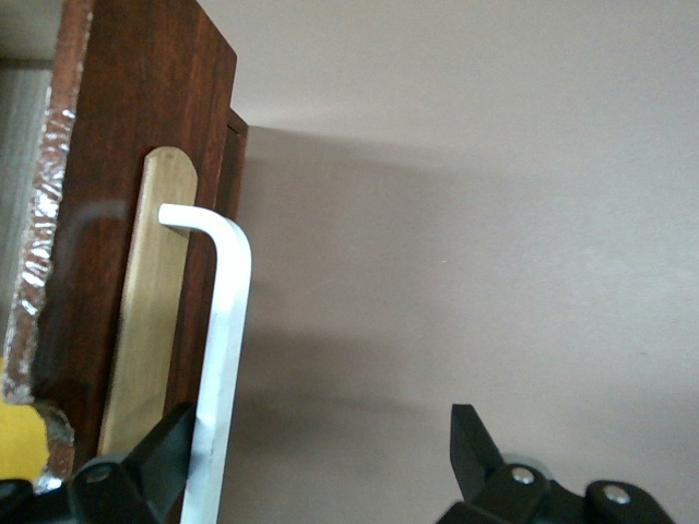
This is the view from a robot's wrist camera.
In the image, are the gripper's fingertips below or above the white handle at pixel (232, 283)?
below
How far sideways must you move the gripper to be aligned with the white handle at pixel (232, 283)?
left: 29 mm
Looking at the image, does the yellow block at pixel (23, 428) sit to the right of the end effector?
no
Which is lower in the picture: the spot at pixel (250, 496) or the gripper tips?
the spot at pixel (250, 496)
